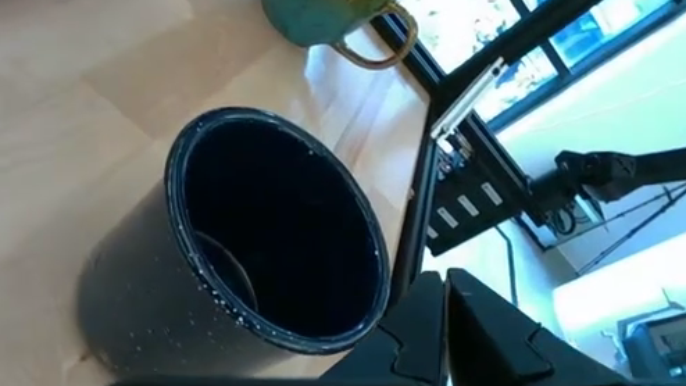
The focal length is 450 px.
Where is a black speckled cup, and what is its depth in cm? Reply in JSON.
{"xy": [246, 207], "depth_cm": 22.0}
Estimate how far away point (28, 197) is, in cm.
18.5
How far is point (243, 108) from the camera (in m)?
0.179
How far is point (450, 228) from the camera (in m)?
0.778
